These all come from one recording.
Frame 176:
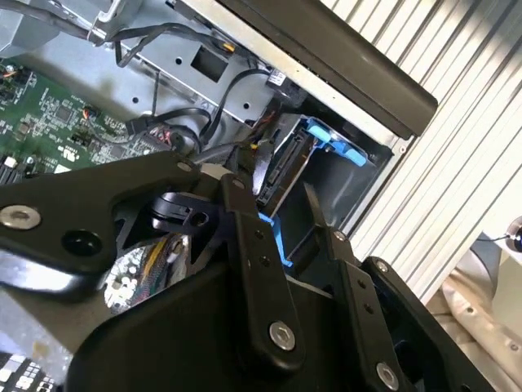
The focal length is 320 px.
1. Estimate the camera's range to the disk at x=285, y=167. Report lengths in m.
That's 0.226 m.
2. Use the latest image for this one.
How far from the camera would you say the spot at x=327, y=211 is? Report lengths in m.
Its depth is about 0.267 m.
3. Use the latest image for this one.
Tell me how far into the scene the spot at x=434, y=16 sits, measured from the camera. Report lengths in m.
That's 0.360 m.
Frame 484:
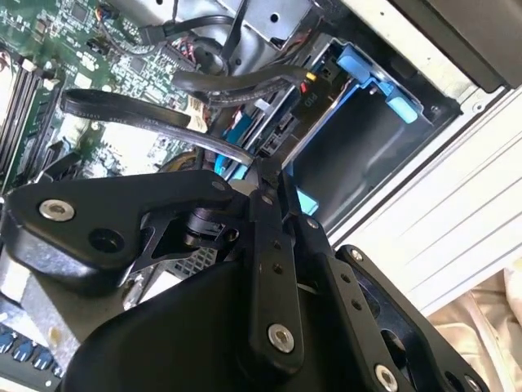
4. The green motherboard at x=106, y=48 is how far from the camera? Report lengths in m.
Close to 0.282 m.
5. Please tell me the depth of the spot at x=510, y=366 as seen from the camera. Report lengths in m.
0.522 m from the camera.
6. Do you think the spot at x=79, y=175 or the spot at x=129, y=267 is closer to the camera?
Pretty sure it's the spot at x=129, y=267.
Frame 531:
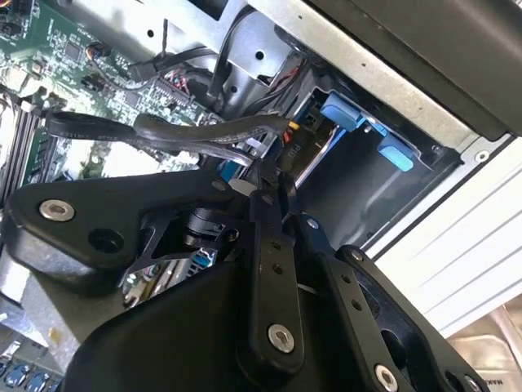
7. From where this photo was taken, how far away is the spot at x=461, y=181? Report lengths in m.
Close to 0.136 m.
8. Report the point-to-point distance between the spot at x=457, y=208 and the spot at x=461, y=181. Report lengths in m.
That's roughly 0.224 m.
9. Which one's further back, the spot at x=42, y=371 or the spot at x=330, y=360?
The spot at x=42, y=371, it's more distant.
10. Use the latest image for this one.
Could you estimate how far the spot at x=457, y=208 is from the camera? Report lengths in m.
The camera is 0.326 m from the spot at x=457, y=208.
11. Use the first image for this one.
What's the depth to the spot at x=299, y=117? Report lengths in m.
0.214 m or so.
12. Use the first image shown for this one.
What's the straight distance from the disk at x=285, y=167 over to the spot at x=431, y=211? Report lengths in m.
Straight line: 0.301 m.
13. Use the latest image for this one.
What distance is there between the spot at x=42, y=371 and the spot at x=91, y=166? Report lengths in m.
About 0.213 m.
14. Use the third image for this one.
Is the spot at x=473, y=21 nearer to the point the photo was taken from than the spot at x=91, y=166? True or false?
True.
